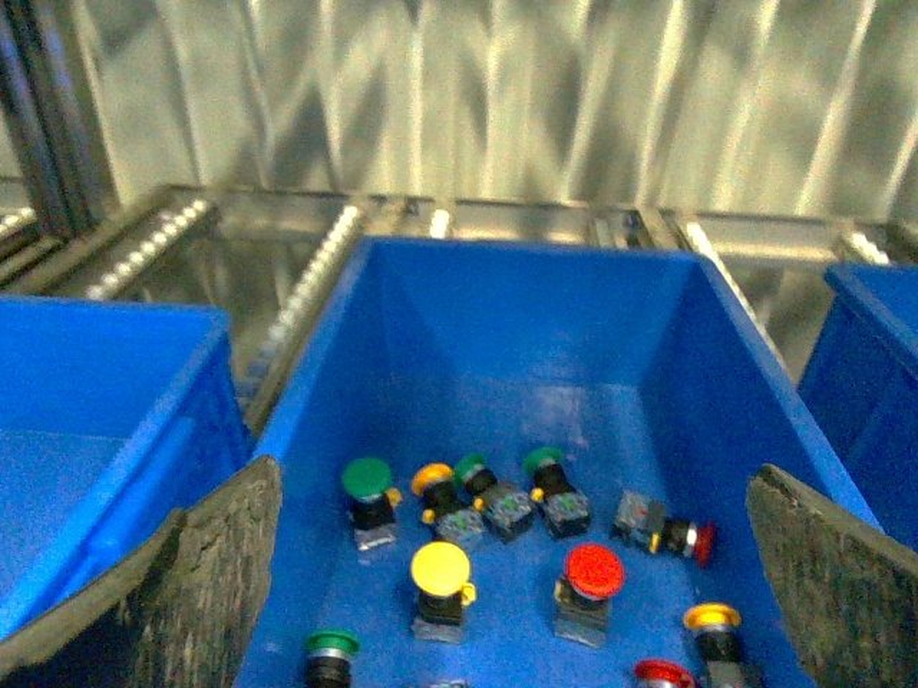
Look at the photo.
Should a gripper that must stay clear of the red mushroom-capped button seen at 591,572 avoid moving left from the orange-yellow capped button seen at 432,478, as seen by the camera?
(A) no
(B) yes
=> A
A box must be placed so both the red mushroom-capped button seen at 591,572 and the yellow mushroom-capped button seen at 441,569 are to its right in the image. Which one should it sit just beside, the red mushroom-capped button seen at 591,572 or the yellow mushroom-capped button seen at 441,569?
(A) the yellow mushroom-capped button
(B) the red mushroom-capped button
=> A
